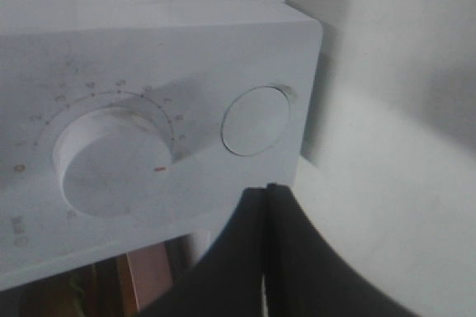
Check which of the round button and the knob is farther from the camera.
1: the knob 2: the round button
2: the round button

What does the round button measure across?
1: 1.4 in 2: 2.1 in 3: 3.1 in
1: 1.4 in

